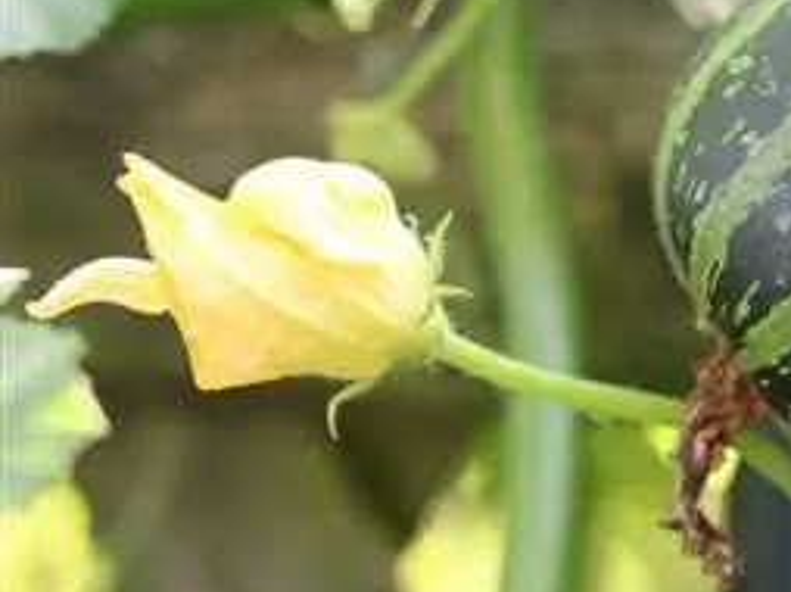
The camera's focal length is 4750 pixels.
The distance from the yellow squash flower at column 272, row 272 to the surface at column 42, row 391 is 5.7 centimeters.
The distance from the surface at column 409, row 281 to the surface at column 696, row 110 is 7.0 centimeters.
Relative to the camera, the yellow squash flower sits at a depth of 75.3 centimeters.
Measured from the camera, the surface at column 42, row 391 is 78.6 centimeters away.
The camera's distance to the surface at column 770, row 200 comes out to 78.7 centimeters.
